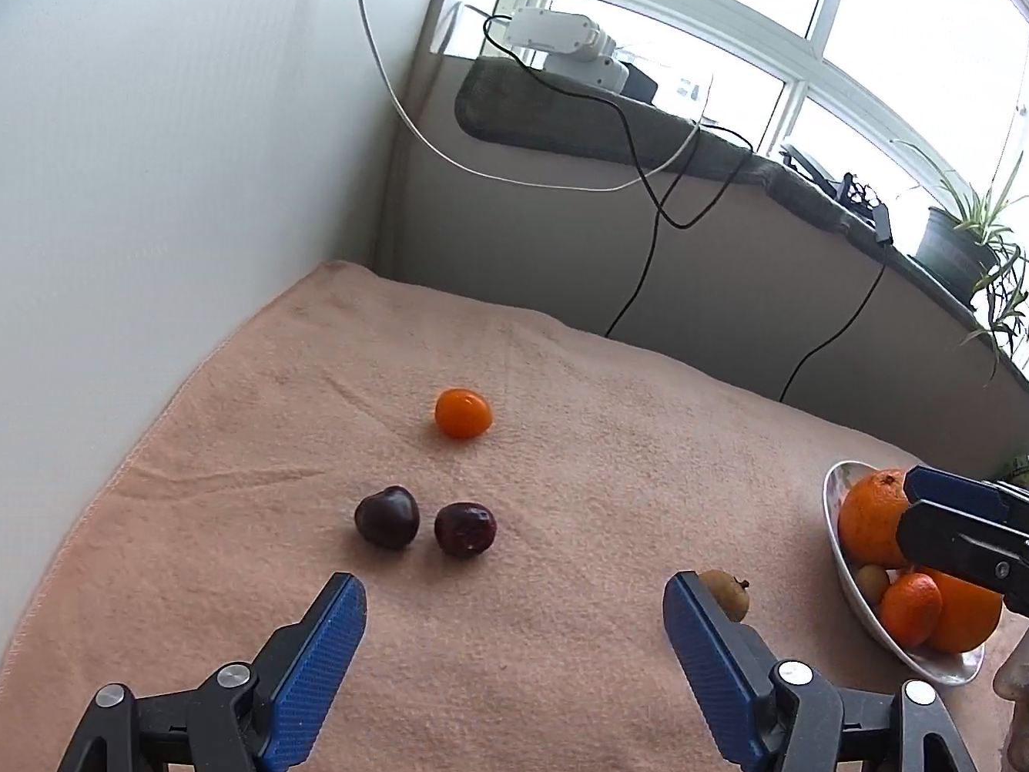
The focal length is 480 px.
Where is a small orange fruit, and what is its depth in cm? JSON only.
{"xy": [464, 414], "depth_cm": 22.8}
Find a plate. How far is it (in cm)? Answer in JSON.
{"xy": [840, 477], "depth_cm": 26.5}
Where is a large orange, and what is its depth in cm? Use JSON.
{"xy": [870, 511], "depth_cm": 21.6}
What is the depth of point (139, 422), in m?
0.160
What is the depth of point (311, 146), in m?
0.235
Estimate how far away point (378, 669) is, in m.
0.141
